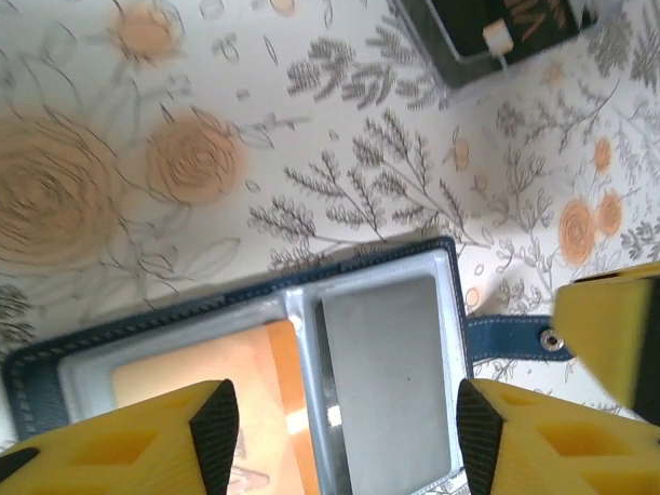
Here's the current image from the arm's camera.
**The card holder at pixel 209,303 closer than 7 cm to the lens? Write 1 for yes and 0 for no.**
0

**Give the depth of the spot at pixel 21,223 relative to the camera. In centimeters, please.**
~10.9 cm

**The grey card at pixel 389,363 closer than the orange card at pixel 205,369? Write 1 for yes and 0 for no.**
0

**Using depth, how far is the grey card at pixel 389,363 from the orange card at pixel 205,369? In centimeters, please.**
~7.0 cm

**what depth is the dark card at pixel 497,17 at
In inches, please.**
~6.0 in

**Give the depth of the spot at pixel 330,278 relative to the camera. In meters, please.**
~0.149 m

